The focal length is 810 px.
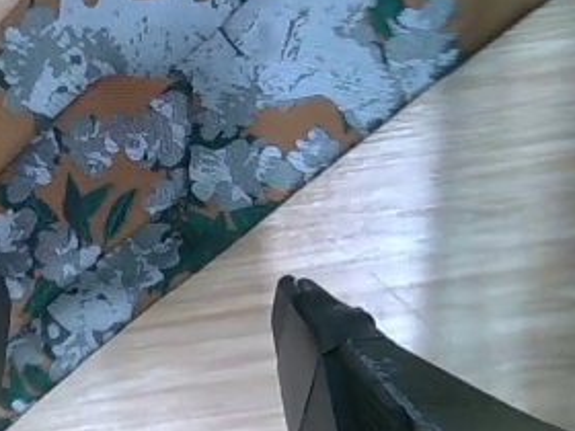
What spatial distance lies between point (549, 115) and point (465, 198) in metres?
0.025

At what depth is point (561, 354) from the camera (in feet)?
0.654

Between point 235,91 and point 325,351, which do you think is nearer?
point 325,351

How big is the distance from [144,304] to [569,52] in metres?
0.109

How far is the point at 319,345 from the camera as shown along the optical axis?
4.76 inches

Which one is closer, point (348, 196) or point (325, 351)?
point (325, 351)

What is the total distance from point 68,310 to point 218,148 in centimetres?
5.1

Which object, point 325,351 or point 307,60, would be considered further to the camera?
point 307,60

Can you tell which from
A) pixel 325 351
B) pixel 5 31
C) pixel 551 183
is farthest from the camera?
pixel 551 183

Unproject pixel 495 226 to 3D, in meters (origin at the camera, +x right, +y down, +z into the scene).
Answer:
(0.046, 0.003, 0.192)

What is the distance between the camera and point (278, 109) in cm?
17.5

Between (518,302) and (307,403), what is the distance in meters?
0.082

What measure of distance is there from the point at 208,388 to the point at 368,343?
0.087 metres

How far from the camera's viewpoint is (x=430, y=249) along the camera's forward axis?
0.628 feet

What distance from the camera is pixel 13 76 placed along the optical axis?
0.170m

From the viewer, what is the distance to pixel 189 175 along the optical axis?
177mm

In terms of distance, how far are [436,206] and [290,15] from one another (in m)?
0.055

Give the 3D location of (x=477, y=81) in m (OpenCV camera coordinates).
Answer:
(0.041, -0.030, 0.185)

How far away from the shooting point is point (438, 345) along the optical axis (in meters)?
0.196

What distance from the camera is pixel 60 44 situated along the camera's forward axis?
6.67 inches

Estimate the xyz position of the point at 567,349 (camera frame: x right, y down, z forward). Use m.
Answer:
(0.064, 0.031, 0.199)

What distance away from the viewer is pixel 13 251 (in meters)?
0.177

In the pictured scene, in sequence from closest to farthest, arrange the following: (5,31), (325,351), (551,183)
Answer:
(325,351)
(5,31)
(551,183)
